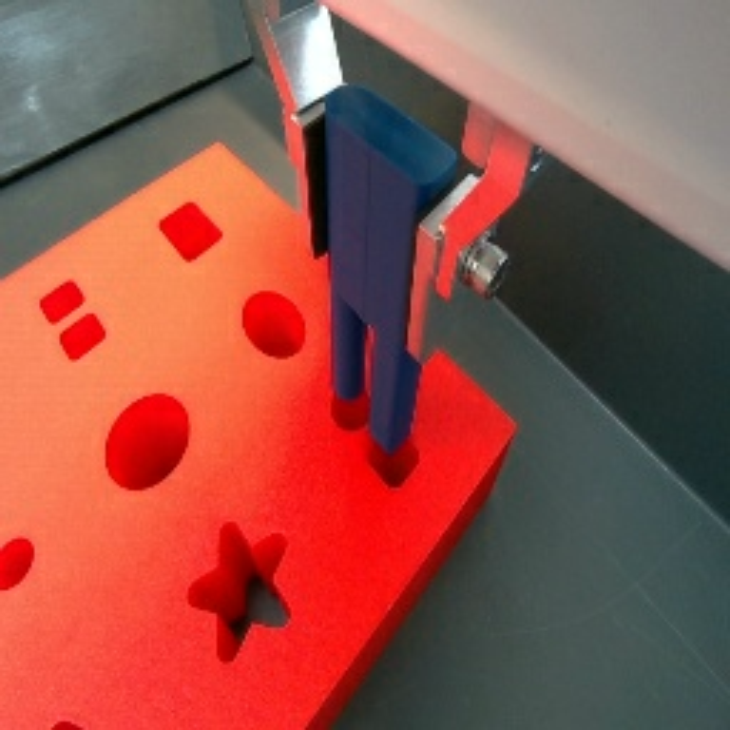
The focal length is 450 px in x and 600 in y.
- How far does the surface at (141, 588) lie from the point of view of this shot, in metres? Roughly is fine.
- I'd say 0.16 metres.
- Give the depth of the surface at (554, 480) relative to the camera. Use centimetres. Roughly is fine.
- Approximately 23 centimetres.
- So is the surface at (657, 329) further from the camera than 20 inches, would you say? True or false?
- false
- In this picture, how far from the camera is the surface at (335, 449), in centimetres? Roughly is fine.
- It's roughly 19 centimetres from the lens.
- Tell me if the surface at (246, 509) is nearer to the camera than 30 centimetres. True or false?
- true
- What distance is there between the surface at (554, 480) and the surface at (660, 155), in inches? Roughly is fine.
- I get 8 inches.
